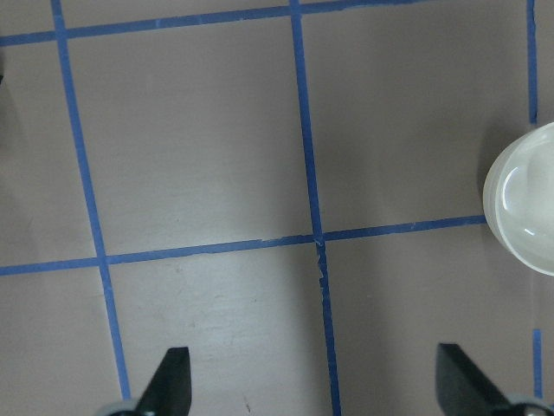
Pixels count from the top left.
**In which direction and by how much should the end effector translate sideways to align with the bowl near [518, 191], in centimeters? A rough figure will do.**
25 cm to the right

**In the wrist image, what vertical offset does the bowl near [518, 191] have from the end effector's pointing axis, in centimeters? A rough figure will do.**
5 cm up

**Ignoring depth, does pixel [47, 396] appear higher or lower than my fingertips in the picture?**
lower

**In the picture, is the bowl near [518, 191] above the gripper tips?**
yes

